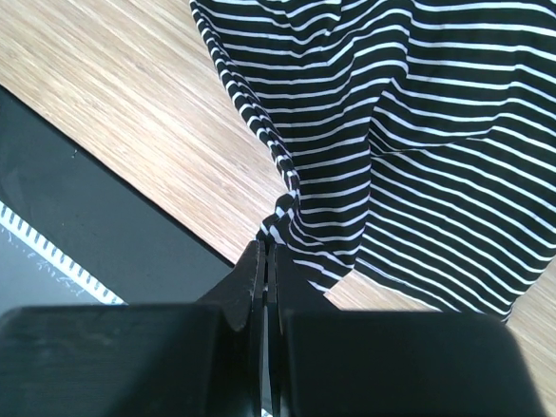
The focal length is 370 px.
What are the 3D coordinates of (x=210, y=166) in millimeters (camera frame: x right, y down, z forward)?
(-54, -34, 299)

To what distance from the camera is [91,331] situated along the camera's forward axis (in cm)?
3.3

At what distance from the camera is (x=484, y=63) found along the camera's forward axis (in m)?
0.209

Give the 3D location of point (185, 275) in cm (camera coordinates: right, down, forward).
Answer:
(-8.3, 6.1, 33.6)

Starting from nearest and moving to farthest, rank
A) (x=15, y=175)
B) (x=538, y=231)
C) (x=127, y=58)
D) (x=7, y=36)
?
(x=538, y=231) < (x=127, y=58) < (x=7, y=36) < (x=15, y=175)

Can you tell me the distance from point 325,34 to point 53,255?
328mm

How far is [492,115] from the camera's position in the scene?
0.216m

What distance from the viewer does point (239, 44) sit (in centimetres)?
24.5

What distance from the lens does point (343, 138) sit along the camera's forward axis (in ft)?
0.771

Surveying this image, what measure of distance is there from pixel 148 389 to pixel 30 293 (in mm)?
447

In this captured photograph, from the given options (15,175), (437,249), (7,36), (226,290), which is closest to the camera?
(226,290)

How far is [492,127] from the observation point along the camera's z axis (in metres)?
0.221

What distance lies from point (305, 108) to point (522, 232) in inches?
6.15

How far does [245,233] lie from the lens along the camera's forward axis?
310 mm

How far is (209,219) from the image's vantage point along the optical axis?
31.5 centimetres

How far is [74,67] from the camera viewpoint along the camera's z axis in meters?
0.302

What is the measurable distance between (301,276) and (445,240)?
187 millimetres

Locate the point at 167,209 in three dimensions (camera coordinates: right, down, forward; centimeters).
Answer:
(-9.6, 0.1, 32.2)

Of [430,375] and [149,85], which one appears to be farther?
[149,85]

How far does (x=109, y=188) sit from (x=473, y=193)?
11.40 inches

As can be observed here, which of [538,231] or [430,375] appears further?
[538,231]

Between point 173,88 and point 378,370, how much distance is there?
0.290 m

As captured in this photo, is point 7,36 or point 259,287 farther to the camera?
point 7,36
